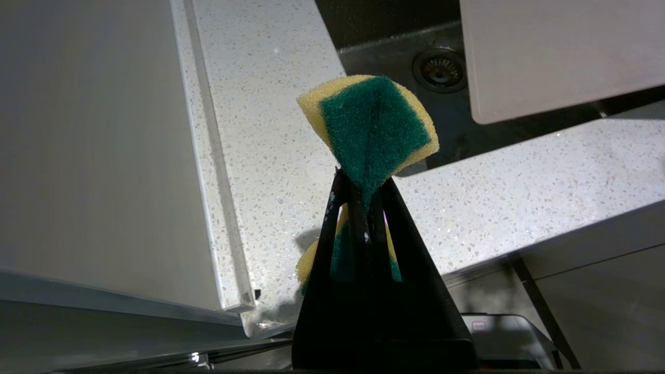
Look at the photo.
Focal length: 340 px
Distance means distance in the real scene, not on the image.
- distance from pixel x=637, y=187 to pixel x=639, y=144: 5.2 cm
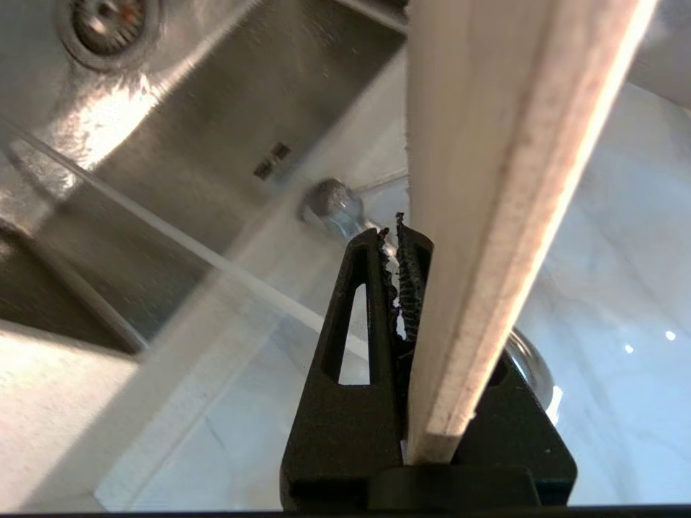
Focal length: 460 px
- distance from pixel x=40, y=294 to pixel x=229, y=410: 24.1 cm
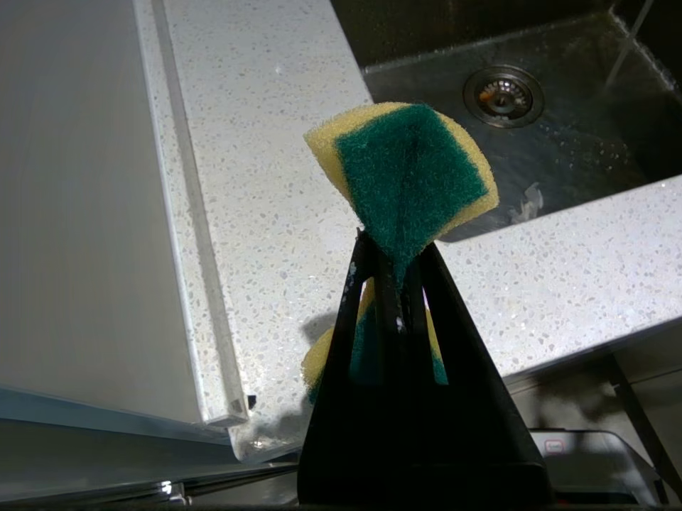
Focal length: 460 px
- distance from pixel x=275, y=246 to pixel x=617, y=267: 21.9 cm
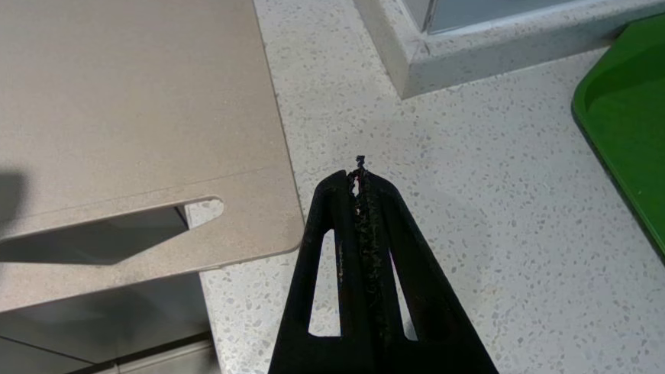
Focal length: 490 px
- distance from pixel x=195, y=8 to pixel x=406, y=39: 17.7 cm
